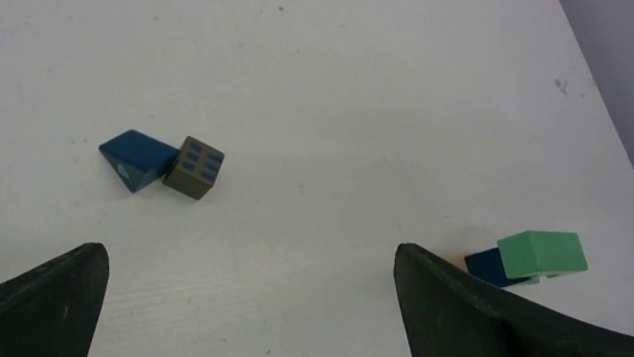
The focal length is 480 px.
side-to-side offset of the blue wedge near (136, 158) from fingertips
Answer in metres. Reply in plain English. In the left-right direction, the blue wedge near (136, 158) is displaced from the claw by 0.078 metres to the left.
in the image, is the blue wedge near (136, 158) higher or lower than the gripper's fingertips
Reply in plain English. In the image, the blue wedge near (136, 158) appears higher than the gripper's fingertips.
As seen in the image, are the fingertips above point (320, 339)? Yes.
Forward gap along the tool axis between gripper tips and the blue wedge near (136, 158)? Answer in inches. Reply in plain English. Measured along the approach axis, the fingertips are short of the blue wedge near (136, 158) by 5.6 inches.
